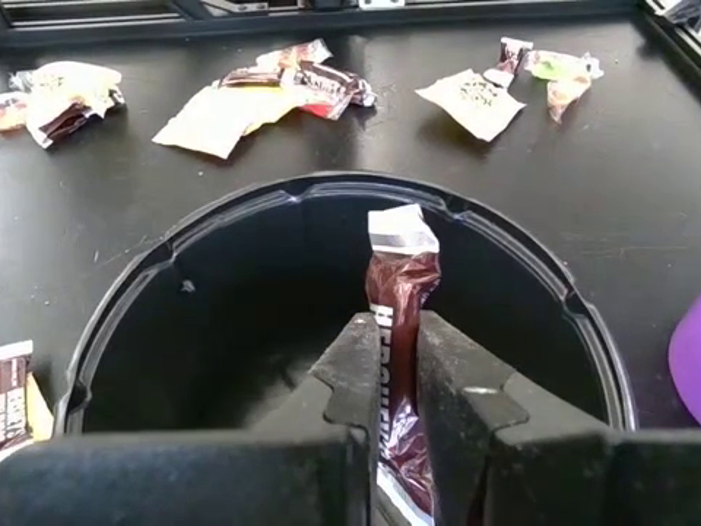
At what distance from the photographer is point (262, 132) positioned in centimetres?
42.3

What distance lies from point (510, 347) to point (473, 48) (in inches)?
15.60

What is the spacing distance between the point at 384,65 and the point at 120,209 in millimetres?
294

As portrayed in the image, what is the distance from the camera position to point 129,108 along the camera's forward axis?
1.453 feet

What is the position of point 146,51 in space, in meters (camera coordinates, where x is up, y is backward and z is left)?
(0.225, -0.500, 0.217)

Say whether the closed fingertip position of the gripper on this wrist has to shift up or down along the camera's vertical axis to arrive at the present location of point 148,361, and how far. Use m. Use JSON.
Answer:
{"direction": "down", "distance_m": 0.021}

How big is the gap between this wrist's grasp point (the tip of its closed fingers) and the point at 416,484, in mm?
34

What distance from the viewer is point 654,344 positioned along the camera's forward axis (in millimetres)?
307

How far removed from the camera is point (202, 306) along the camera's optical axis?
0.685ft

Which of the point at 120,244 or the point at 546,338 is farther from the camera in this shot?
the point at 120,244

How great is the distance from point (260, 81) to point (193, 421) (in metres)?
0.317

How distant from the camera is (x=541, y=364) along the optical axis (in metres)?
0.202

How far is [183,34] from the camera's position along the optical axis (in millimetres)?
511

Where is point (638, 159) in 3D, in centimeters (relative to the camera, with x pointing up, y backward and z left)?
(8.9, -40.8, -24.9)

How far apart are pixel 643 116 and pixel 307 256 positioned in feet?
1.271

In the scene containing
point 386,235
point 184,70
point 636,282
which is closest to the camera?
point 386,235

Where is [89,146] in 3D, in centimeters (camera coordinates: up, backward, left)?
(10.2, -41.1, 22.9)

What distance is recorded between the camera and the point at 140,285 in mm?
175

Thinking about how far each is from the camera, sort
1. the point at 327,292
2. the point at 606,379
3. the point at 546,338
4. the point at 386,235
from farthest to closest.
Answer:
the point at 327,292 → the point at 546,338 → the point at 606,379 → the point at 386,235

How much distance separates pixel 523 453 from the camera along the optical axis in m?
0.053

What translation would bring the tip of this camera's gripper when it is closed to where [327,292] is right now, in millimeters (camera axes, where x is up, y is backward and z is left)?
(1, -156, 22)

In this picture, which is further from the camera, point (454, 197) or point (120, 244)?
point (120, 244)

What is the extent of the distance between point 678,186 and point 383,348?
1.307 feet

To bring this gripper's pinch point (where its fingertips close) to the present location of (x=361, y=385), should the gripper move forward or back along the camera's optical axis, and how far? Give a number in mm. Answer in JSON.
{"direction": "back", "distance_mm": 38}

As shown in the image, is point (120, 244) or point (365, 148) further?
point (365, 148)

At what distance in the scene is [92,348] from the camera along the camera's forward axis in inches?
6.21

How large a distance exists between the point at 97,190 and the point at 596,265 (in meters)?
0.390
